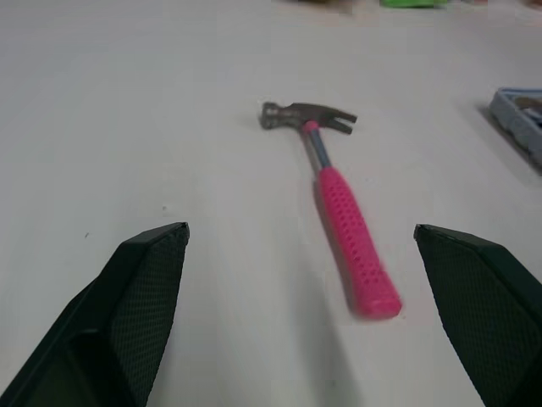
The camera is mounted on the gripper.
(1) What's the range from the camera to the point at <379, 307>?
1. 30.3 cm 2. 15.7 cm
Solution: 2
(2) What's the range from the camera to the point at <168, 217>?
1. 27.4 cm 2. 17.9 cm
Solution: 2
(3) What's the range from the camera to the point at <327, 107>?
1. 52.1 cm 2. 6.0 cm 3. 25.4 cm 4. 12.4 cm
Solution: 3
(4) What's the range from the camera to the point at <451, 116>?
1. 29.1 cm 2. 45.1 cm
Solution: 1
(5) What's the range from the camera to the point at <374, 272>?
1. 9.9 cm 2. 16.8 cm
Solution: 2
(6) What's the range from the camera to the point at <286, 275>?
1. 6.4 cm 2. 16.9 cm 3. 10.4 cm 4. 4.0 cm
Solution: 2
